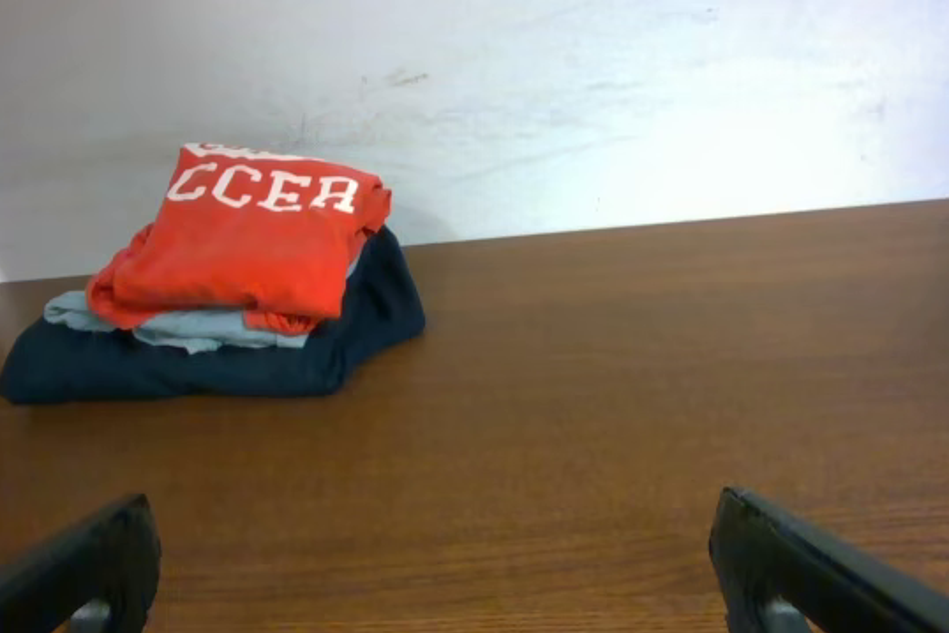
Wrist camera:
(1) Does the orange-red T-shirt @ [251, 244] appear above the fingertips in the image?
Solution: Yes
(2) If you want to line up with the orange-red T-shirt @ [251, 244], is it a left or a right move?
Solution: Left
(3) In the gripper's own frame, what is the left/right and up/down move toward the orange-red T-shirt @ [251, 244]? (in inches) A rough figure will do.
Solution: Left by 5 inches / down by 2 inches
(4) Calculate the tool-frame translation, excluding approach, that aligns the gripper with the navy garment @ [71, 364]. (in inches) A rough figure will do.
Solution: Left by 10 inches / down by 5 inches
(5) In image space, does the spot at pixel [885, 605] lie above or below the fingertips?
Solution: Below
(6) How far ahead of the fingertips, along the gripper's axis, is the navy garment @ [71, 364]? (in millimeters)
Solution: 282 millimeters
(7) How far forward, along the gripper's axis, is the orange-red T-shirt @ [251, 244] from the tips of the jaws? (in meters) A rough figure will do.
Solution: 0.31 meters
